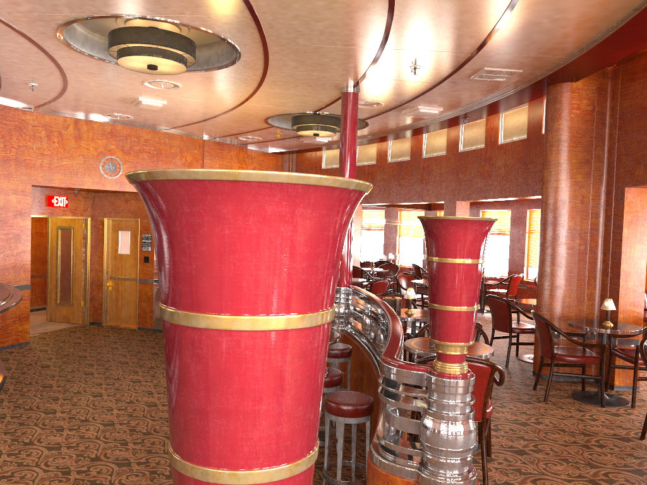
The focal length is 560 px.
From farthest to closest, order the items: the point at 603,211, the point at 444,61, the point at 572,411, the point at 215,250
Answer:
the point at 603,211 → the point at 444,61 → the point at 572,411 → the point at 215,250

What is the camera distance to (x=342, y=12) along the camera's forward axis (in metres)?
4.29

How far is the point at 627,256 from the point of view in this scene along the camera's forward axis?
563 centimetres

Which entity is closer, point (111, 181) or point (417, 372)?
point (417, 372)

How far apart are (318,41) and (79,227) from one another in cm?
711

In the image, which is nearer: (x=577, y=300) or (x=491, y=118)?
(x=577, y=300)

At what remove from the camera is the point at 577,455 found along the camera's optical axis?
398cm

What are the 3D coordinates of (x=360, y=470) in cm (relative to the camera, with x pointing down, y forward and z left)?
(178, 453, -30)

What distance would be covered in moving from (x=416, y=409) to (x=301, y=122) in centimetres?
646

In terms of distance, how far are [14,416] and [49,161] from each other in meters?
4.56

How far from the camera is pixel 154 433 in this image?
5.17 m

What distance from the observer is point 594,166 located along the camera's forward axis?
590 cm

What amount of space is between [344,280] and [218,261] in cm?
590

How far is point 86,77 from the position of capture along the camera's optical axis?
258 inches

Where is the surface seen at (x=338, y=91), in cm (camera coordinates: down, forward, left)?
(-193, 682, -18)

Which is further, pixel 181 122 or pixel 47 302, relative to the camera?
pixel 47 302

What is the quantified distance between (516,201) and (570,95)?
5900 millimetres

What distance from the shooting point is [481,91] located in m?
6.55

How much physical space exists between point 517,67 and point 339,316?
330 centimetres

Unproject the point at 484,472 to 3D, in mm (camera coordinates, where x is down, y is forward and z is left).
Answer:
(1362, 3428, -984)

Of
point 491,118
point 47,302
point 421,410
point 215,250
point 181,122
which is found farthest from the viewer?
point 47,302

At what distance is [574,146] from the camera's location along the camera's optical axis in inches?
231

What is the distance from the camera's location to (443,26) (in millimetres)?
4530
